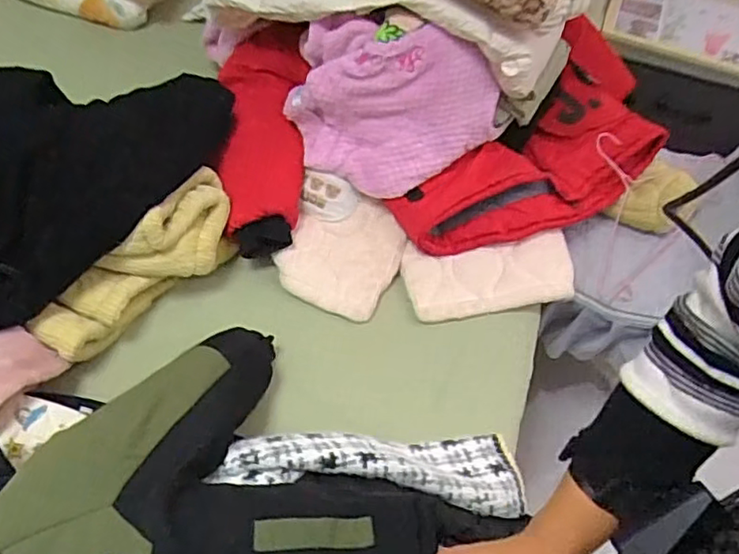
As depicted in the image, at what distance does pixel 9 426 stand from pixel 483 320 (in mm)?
642

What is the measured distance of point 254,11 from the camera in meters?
0.929

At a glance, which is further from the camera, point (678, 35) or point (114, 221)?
point (678, 35)

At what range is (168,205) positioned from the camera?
853mm

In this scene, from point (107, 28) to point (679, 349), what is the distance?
4.076 ft

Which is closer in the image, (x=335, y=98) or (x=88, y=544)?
(x=88, y=544)

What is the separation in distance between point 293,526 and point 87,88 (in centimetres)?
119.5

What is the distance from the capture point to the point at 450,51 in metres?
0.858

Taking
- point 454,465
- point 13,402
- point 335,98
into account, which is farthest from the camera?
point 335,98

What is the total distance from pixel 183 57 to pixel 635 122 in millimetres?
875

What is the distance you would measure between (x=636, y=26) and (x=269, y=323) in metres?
1.176

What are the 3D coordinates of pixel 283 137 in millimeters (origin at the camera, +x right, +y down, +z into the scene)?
(-134, -216, 965)

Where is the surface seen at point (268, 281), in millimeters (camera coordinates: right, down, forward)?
(-154, 7, 944)

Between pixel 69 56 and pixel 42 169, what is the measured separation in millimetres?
641

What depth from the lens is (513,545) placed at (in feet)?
1.497

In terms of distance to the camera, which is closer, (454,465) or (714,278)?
(714,278)

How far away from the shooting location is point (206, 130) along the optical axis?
0.947 meters

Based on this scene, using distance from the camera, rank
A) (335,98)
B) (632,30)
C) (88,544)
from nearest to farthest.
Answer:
1. (88,544)
2. (335,98)
3. (632,30)

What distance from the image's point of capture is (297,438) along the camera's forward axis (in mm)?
714

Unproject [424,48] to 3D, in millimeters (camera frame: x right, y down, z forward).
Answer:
(73, -307, 854)

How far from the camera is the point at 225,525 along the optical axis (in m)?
0.562

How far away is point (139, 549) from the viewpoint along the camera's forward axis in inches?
21.55

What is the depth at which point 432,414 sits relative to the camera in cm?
89.8
